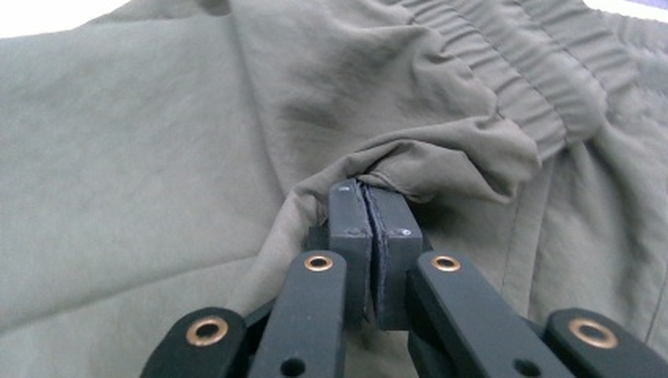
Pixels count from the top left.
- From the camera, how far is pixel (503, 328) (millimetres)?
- Approximately 57 millimetres
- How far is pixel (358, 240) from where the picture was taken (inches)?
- Approximately 3 inches
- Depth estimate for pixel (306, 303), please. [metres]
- Approximately 0.06 metres
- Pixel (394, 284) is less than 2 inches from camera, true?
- No
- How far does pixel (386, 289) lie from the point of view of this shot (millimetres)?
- Approximately 84 millimetres
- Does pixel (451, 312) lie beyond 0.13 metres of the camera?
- No
